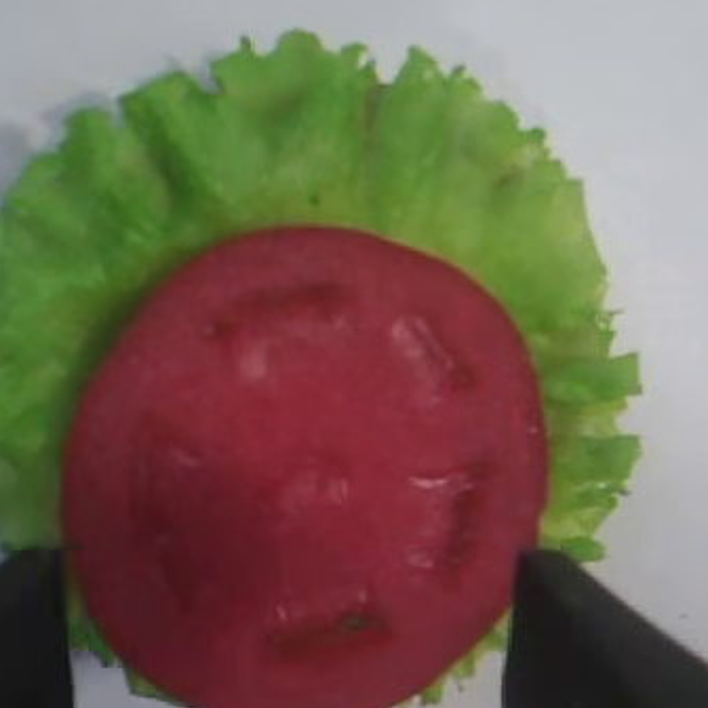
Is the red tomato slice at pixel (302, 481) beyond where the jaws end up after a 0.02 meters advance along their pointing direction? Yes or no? yes
